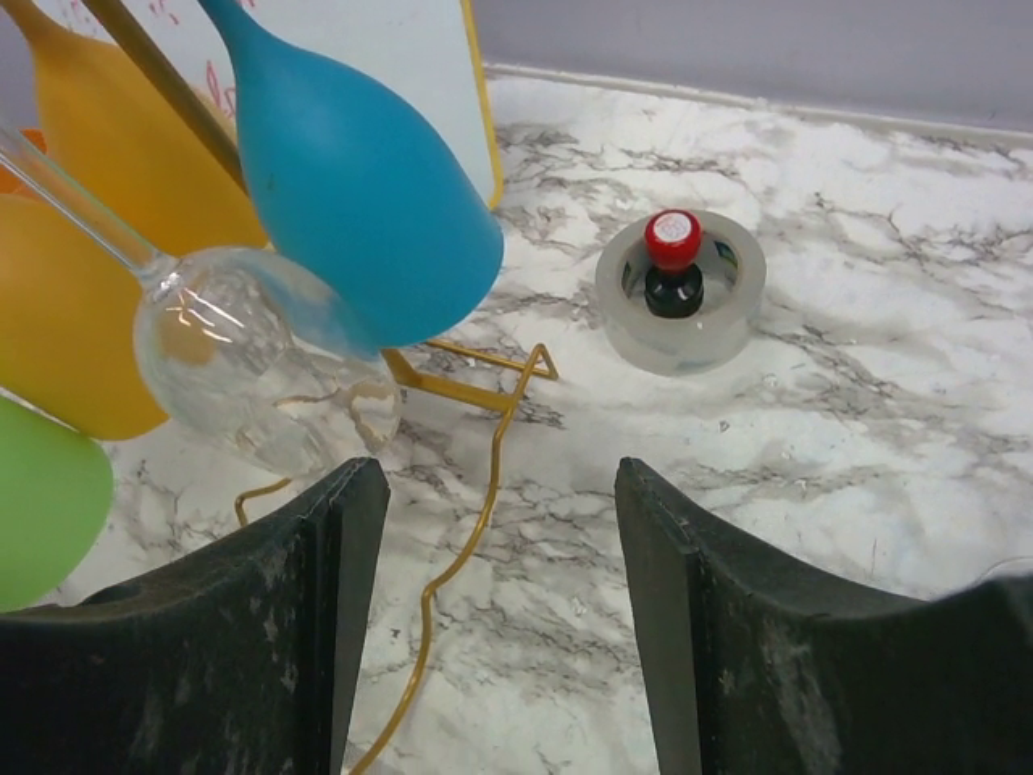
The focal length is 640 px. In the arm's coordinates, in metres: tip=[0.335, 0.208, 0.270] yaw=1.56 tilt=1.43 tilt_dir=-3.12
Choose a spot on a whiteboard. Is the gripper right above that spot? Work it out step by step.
Whiteboard: at (414, 44)
Going straight down, the gripper lands at: (608, 657)
Error right in the image ≈ -0.094 m
Error up in the image ≈ 0.400 m
Image right, in the arm's axes = (cos(yaw), sin(yaw)) = (cos(1.56), sin(1.56)) = (0.011, 1.000)
Image up, in the arm's axes = (-sin(yaw), cos(yaw)) = (-1.000, 0.011)
Move = error right * image right + error up * image up = -0.094 * (0.011, 1.000) + 0.400 * (-1.000, 0.011) = (-0.401, -0.090) m
Goal = tip + move = (0.335, 0.208) + (-0.401, -0.090) = (-0.066, 0.118) m
Distance to move = sqrt((-0.401)^2 + (-0.090)^2) = 0.411 m
Lined up (within 0.02 m)? 0.411 >= 0.02, so no
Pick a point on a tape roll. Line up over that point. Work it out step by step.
Tape roll: at (690, 346)
Going straight down, the gripper lands at: (608, 657)
Error right in the image ≈ 0.070 m
Error up in the image ≈ 0.175 m
Image right, in the arm's axes = (cos(yaw), sin(yaw)) = (cos(1.56), sin(1.56)) = (0.011, 1.000)
Image up, in the arm's axes = (-sin(yaw), cos(yaw)) = (-1.000, 0.011)
Move = error right * image right + error up * image up = 0.070 * (0.011, 1.000) + 0.175 * (-1.000, 0.011) = (-0.174, 0.072) m
Goal = tip + move = (0.335, 0.208) + (-0.174, 0.072) = (0.161, 0.280) m
Distance to move = sqrt((-0.174)^2 + 0.072^2) = 0.188 m
Already lined up (within 0.02 m)? 0.188 >= 0.02, so no
